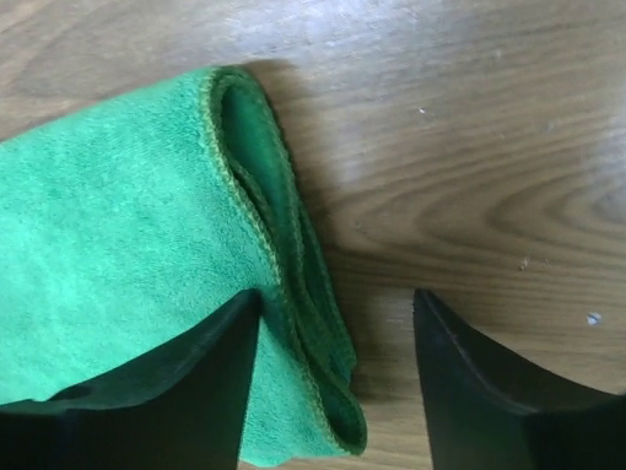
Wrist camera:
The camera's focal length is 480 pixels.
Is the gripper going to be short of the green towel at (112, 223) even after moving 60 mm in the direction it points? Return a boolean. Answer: false
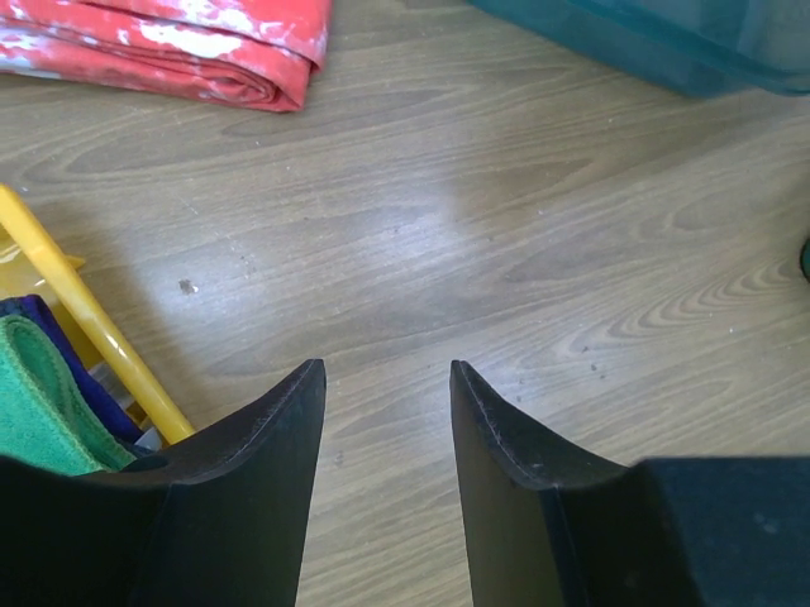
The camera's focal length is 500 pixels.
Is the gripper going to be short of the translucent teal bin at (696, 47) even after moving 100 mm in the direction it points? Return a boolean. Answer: true
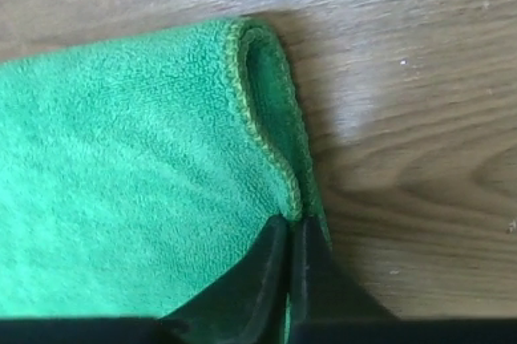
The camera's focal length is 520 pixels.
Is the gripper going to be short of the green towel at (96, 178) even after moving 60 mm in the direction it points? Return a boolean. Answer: false
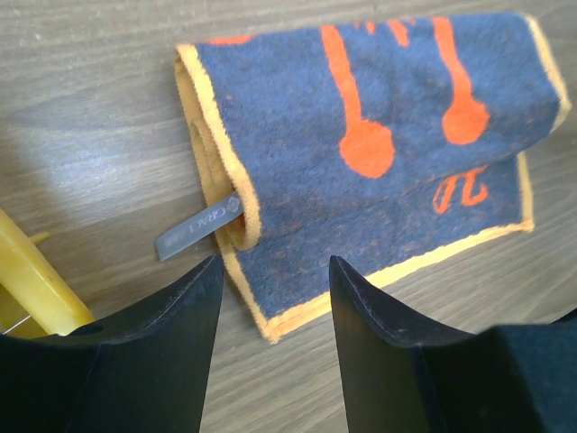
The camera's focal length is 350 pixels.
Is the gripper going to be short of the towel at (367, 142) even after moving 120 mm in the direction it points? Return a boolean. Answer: false
